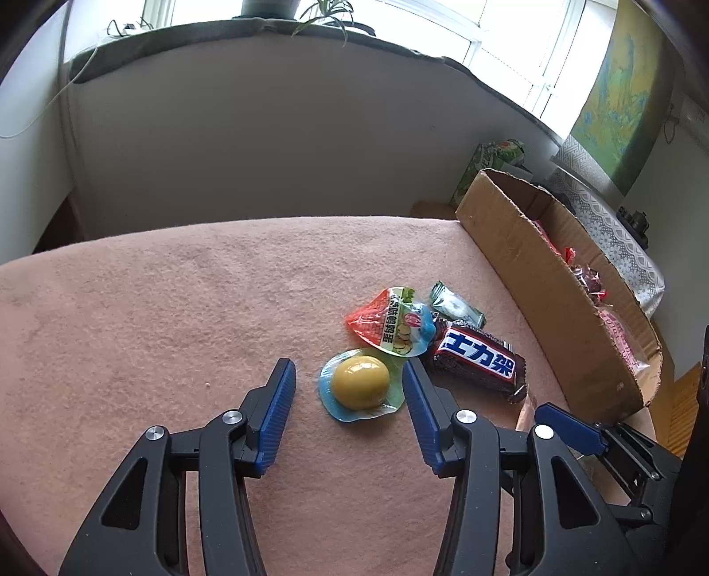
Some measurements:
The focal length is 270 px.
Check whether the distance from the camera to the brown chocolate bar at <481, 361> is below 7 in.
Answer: yes
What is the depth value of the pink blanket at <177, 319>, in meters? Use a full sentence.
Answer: In camera coordinates, the pink blanket at <177, 319> has a depth of 0.126 m.
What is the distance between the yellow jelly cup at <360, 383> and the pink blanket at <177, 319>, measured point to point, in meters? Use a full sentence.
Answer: The actual distance between the yellow jelly cup at <360, 383> and the pink blanket at <177, 319> is close to 0.101 m.
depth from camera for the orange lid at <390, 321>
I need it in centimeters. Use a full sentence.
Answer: In this image, the depth of the orange lid at <390, 321> is roughly 14.1 cm.
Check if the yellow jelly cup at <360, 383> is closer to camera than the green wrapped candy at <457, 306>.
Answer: yes
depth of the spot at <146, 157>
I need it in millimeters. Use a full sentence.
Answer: In this image, the depth of the spot at <146, 157> is roughly 408 mm.
